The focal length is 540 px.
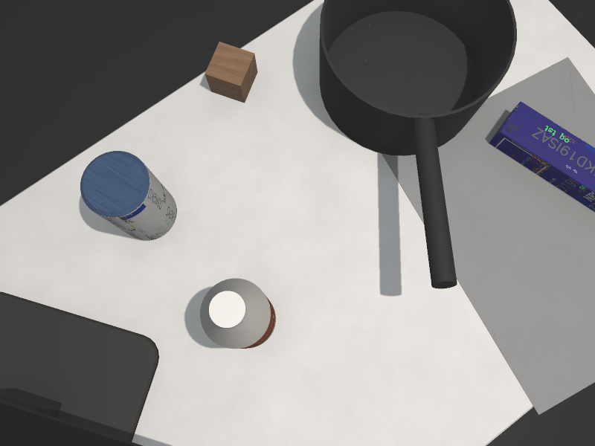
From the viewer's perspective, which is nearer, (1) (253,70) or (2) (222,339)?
(2) (222,339)

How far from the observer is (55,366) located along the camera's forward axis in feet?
1.907

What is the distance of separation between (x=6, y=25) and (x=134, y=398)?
152.0 centimetres

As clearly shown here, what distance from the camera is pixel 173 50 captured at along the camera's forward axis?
162.9 centimetres

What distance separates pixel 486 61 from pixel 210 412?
0.501 m

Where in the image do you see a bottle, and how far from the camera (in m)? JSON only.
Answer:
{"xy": [237, 314], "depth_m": 0.440}

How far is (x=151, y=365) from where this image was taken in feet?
1.904

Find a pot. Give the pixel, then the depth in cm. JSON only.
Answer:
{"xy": [414, 79], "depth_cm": 65.7}

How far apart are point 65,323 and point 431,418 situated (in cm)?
40.8

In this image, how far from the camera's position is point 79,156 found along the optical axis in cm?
64.5

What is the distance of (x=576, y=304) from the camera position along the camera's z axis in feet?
1.964

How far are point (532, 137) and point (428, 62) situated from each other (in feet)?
0.509

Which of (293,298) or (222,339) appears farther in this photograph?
(293,298)

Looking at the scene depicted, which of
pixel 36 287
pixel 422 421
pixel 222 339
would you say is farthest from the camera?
pixel 36 287

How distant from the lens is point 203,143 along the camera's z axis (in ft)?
2.122

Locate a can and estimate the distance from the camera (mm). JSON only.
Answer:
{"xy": [128, 195], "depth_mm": 506}

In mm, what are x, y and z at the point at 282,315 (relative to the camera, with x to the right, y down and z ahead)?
(-17, 103, 600)

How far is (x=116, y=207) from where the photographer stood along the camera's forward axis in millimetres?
504

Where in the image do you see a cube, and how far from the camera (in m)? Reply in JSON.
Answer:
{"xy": [231, 72], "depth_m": 0.619}

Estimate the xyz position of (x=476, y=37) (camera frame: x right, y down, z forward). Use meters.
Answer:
(0.210, -0.218, 0.635)

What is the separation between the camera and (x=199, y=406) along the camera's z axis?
58.0 centimetres
